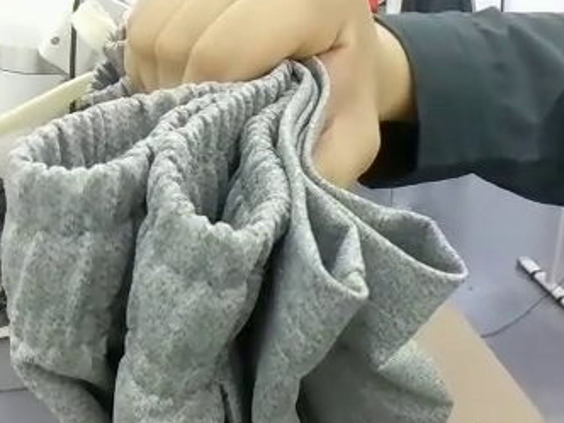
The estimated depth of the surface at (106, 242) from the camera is 10.7 cm.
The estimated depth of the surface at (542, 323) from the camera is 226.3 cm.
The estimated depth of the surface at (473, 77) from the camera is 26.6 cm.
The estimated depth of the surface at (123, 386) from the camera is 10.7 cm.
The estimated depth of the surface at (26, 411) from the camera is 207.2 cm.
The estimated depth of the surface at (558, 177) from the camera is 30.0 cm.
